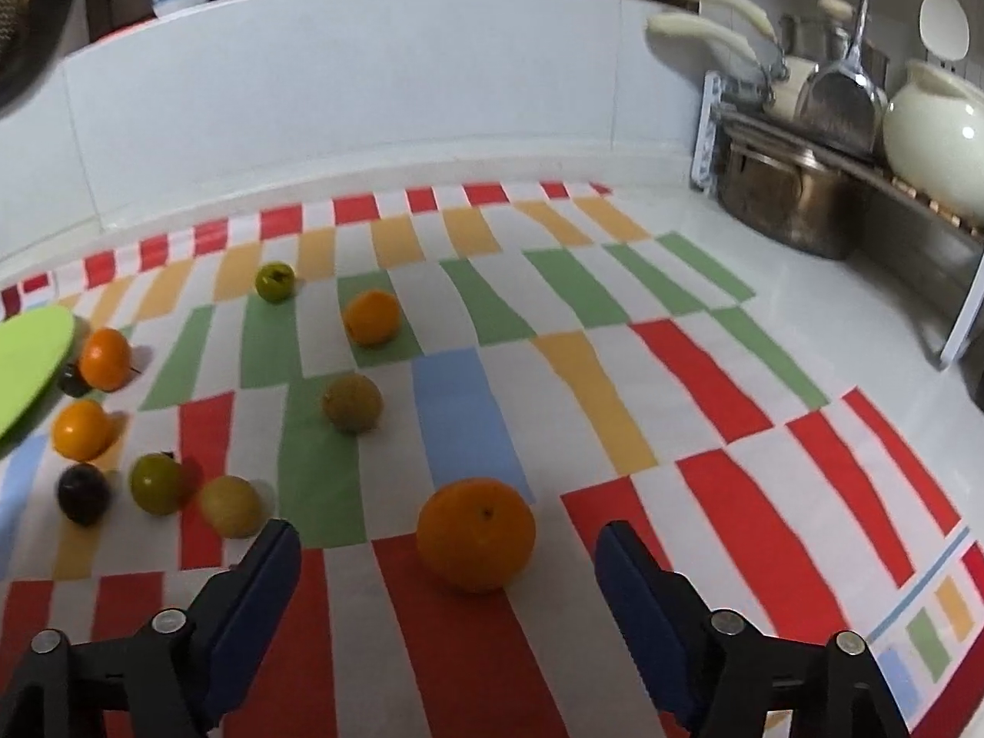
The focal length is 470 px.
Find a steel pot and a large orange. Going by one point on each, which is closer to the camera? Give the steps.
Steel pot: at (795, 197), depth ~ 37.4 cm
Large orange: at (476, 533), depth ~ 15.0 cm
Compare the depths: 15.0 < 37.4
Answer: large orange
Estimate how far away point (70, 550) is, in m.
0.17
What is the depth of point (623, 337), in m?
0.28
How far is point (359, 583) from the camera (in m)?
0.17
